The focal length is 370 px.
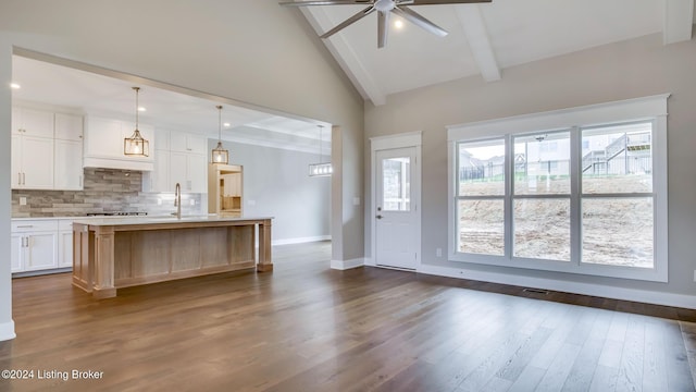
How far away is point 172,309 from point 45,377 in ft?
4.84

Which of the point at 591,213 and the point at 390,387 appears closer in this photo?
the point at 390,387

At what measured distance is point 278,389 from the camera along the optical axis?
7.06 ft

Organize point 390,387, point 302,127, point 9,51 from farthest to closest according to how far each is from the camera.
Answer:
point 302,127 → point 9,51 → point 390,387

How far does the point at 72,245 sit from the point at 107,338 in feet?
10.8

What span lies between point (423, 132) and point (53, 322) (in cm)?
501

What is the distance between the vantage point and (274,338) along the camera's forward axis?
2.97 m

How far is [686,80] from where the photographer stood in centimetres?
385

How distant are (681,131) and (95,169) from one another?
856 centimetres

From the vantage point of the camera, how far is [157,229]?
4.85 m

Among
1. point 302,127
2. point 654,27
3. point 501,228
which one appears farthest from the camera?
point 302,127

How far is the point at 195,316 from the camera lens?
11.7 ft

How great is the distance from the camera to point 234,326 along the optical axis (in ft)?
10.7

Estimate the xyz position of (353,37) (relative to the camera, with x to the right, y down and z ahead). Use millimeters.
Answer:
(86, -2271, 5293)

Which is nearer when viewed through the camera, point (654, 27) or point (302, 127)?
point (654, 27)

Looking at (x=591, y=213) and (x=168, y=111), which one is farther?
(x=168, y=111)

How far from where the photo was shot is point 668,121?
3.93 metres

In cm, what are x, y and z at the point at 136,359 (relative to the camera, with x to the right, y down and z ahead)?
(-146, 113, 255)

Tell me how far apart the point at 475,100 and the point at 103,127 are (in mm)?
6213

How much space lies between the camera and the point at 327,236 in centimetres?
1111

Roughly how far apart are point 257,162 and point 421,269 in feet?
17.1

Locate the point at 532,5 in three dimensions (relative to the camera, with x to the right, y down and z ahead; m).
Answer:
(2.08, -2.14, 4.15)

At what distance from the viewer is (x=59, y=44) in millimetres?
3176
